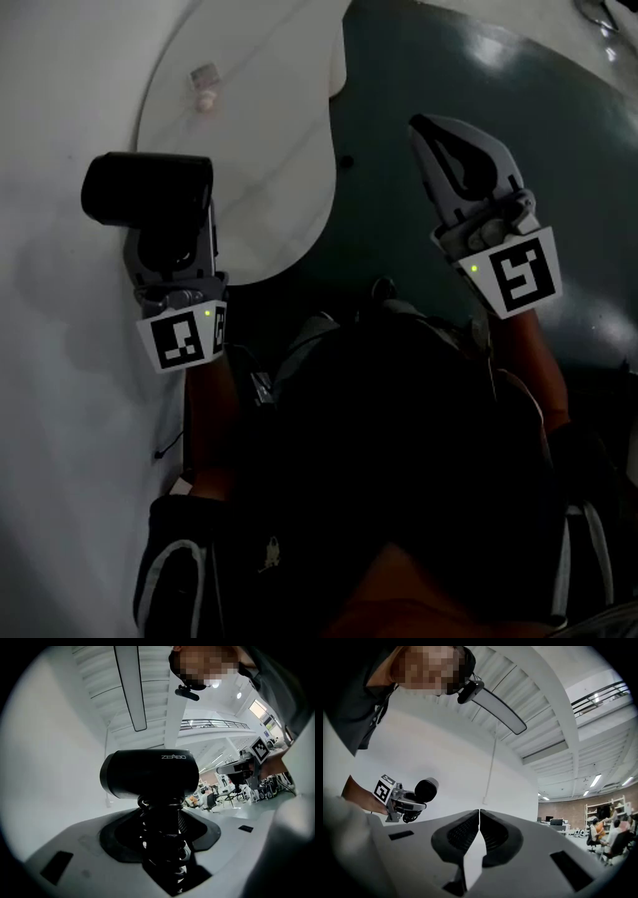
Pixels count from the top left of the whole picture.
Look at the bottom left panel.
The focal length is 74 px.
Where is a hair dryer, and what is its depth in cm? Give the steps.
Position in the image: (150, 775)
Opposite edges: (148, 749), (149, 796)
Size in pixels = √((149 - 148)² + (796 - 749)²) = 47 px
Real size ≈ 6.7 cm
Depth = focal length · real size / size in pixels = 74 · 6.7 / 47 = 10.5 cm
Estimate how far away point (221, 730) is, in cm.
193.9
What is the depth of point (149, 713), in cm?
100.1
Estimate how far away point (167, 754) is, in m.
0.104
